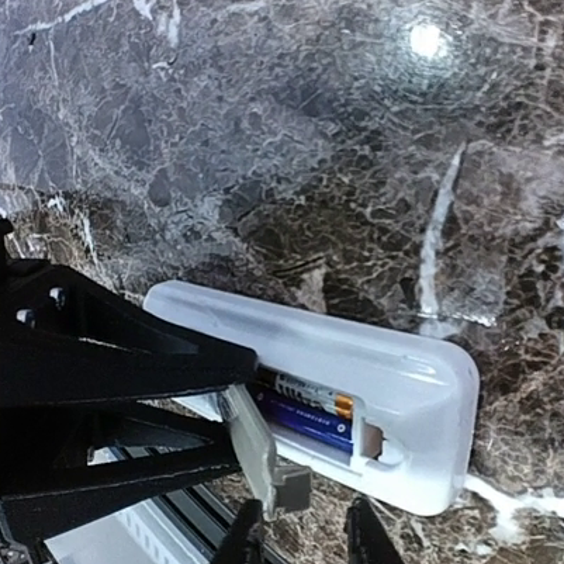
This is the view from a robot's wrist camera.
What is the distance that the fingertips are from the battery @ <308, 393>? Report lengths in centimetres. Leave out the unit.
4.2

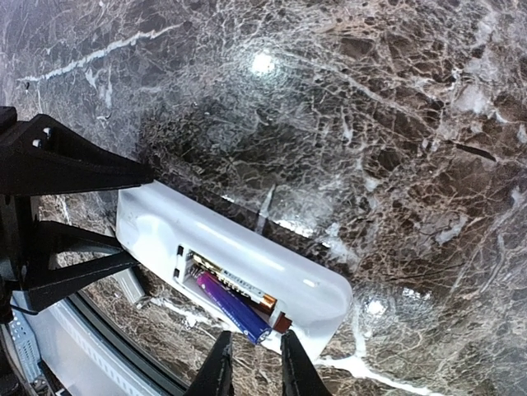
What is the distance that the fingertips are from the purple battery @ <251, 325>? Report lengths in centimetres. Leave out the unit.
1.5

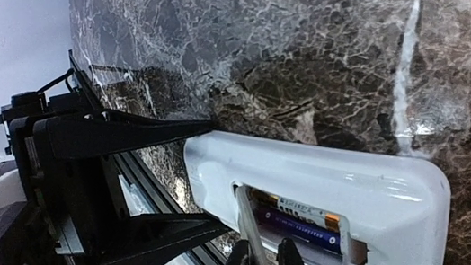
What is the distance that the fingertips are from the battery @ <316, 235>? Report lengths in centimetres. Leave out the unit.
1.8

